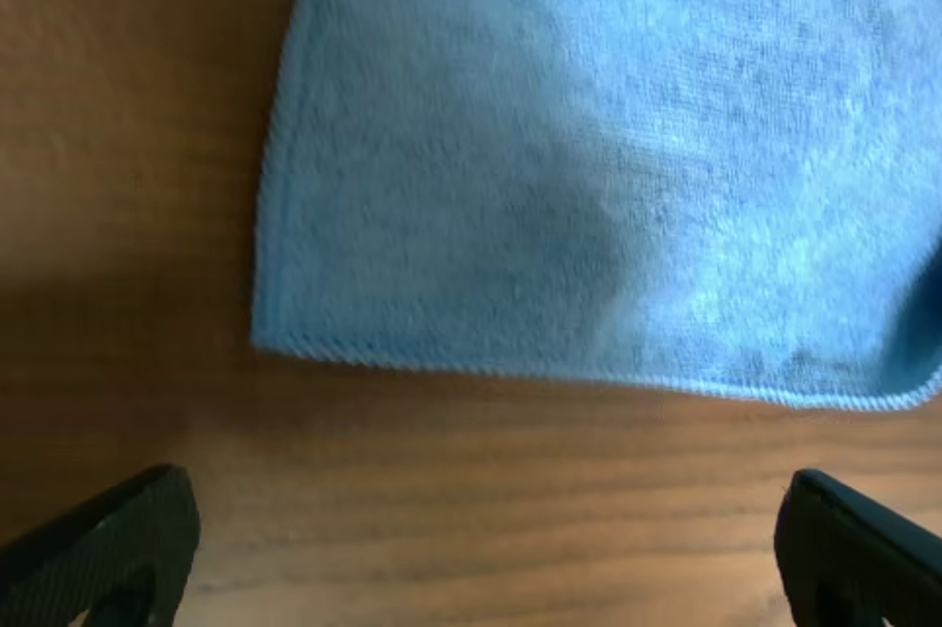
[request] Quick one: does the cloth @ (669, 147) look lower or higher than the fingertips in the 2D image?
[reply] In the 2D image, the cloth @ (669, 147) appears higher than the fingertips.
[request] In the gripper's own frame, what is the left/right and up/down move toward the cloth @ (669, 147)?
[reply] It's 48 millimeters right and 31 millimeters up.
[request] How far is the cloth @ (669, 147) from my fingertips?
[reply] Something like 106 millimeters.
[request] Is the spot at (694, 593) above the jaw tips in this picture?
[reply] No.
